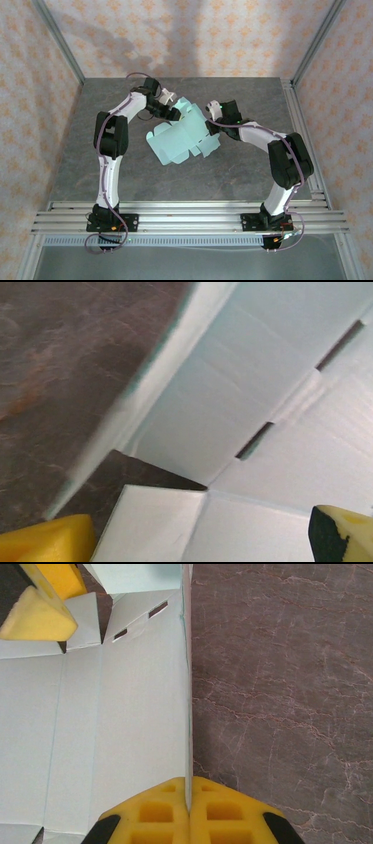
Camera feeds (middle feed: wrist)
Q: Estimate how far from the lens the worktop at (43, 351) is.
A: About 116 mm
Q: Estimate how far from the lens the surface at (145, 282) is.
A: About 135 mm
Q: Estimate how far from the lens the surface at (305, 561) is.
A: About 172 mm
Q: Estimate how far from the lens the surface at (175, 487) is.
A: About 143 mm
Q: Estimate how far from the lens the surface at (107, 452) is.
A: About 128 mm
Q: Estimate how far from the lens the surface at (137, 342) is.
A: About 134 mm
